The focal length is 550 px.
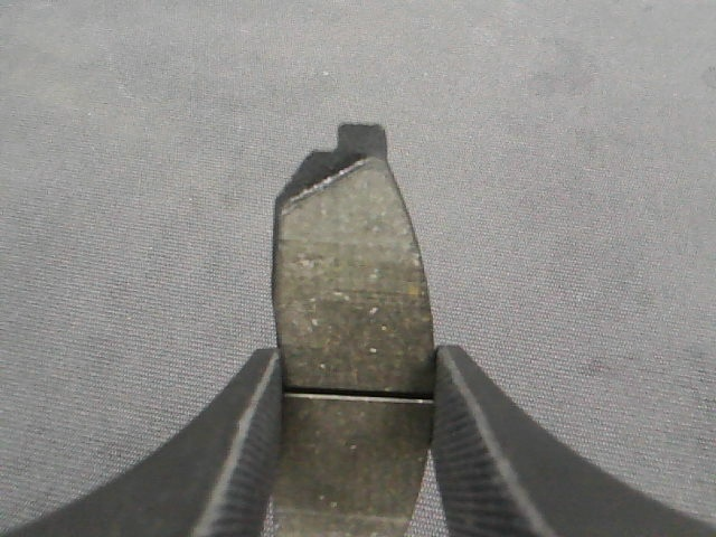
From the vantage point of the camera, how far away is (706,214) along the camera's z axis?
33.6cm

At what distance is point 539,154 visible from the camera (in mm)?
362

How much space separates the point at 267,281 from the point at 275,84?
0.525ft

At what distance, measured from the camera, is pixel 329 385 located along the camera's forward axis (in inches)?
4.66

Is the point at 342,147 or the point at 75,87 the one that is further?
the point at 75,87

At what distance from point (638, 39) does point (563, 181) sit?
15.7 cm

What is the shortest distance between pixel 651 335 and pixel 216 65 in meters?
0.336

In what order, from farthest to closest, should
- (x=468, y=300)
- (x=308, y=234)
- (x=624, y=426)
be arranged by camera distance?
(x=468, y=300)
(x=624, y=426)
(x=308, y=234)

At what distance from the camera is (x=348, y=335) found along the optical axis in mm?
117

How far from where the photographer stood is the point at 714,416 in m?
0.273

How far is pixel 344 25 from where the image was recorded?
1.413 feet

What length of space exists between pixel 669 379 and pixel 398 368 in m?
0.226

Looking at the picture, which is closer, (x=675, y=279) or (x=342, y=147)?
(x=342, y=147)

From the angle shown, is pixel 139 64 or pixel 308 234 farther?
pixel 139 64

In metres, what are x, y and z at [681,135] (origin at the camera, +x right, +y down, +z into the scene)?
(0.214, -0.076, 0.369)

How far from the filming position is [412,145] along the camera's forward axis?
0.366 m

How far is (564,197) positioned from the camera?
34.4cm

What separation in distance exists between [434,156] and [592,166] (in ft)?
0.329

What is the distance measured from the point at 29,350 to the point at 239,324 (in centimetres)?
11.1

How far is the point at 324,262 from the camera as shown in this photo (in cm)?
11.5

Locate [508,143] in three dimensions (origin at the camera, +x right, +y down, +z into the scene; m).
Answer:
(0.100, -0.071, 0.367)

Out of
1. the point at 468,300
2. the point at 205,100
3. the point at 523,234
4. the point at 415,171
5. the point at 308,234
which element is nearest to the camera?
the point at 308,234

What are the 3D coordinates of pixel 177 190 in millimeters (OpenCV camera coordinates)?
(-113, -38, 349)
